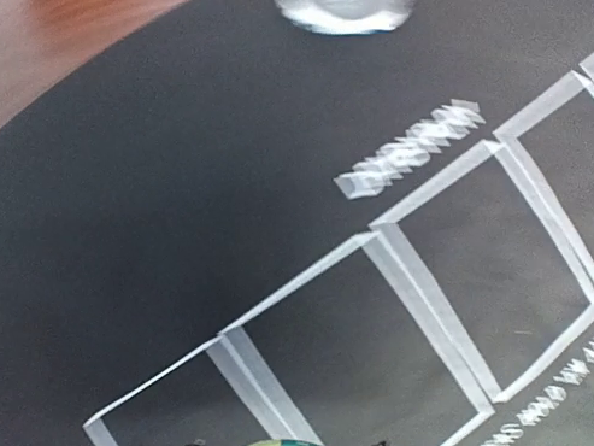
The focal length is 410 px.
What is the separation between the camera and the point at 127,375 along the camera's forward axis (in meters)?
0.156

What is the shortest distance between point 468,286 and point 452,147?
0.062m

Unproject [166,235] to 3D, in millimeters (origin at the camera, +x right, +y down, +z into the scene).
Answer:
(-56, 5, 168)

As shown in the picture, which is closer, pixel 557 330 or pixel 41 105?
pixel 557 330

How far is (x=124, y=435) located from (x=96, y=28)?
219 mm

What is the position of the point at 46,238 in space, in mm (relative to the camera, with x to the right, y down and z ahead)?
(-121, 5, 170)

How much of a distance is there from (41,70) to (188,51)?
98 millimetres

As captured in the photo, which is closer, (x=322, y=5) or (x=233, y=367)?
(x=233, y=367)

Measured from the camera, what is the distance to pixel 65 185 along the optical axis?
175 millimetres

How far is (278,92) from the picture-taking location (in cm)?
17.9

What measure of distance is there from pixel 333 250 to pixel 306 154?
0.139ft

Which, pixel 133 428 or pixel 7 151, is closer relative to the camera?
pixel 133 428

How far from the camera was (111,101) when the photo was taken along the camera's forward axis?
7.21 inches

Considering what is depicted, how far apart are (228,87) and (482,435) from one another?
0.194 meters

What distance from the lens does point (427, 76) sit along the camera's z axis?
0.179 m

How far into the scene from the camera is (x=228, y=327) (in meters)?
0.160

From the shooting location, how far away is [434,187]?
0.169 meters

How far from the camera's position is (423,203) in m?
0.168

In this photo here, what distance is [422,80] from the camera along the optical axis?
17.9 cm

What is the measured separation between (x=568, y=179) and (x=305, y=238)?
0.434 feet

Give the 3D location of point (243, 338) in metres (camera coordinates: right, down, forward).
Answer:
(-0.022, 0.047, 0.159)
